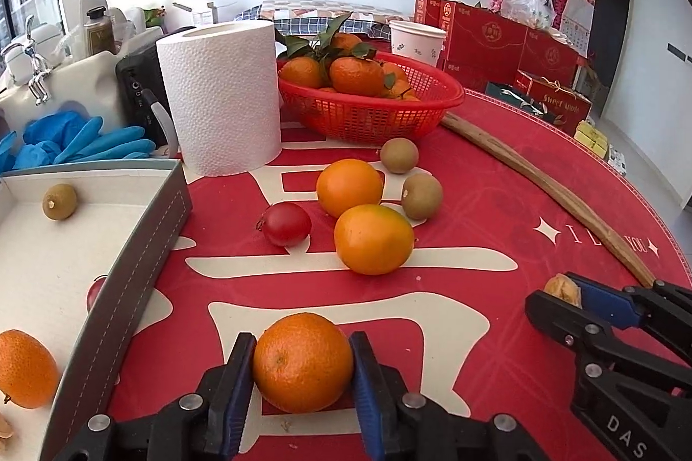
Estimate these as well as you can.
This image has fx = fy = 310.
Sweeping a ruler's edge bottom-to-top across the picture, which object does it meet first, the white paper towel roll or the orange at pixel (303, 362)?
The orange
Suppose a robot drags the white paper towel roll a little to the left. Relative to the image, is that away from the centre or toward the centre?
Away from the centre
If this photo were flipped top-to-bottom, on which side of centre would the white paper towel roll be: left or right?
Left
